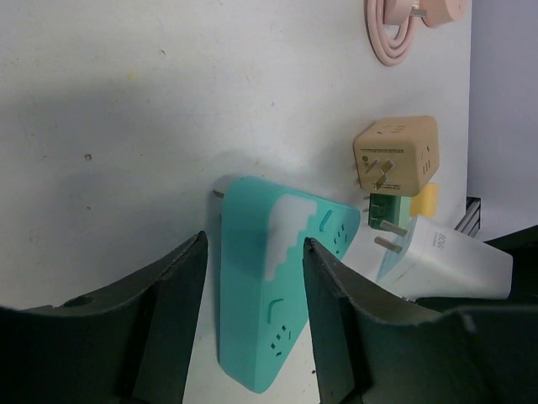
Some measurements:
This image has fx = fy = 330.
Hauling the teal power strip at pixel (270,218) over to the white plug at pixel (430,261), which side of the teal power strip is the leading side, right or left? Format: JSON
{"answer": "right"}
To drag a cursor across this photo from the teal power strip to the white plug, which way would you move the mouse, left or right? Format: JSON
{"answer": "right"}
